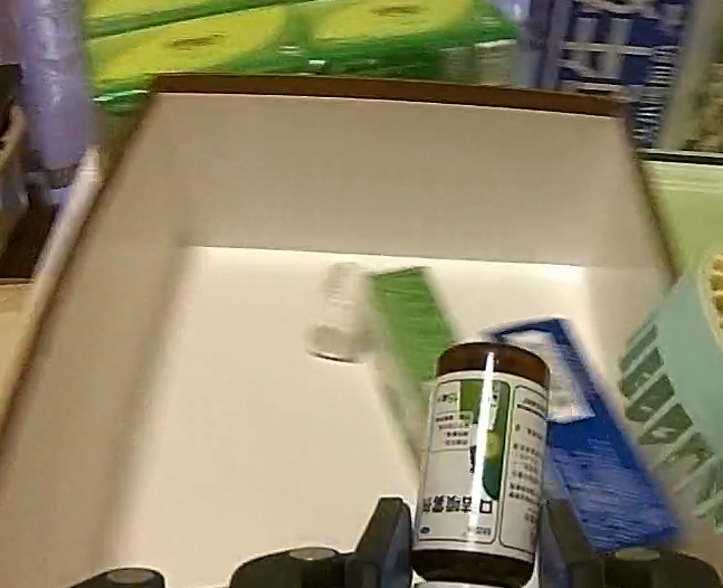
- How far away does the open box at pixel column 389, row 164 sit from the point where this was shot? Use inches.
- The camera is 17.3 inches from the open box at pixel column 389, row 164.
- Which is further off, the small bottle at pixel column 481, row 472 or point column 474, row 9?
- It's point column 474, row 9.
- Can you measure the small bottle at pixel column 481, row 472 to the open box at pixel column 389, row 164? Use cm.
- The distance is about 31.1 centimetres.
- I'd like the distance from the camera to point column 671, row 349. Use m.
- Somewhere near 0.149 metres.
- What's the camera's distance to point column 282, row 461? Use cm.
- 38.6 centimetres, roughly.
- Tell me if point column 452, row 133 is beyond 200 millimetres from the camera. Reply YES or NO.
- YES
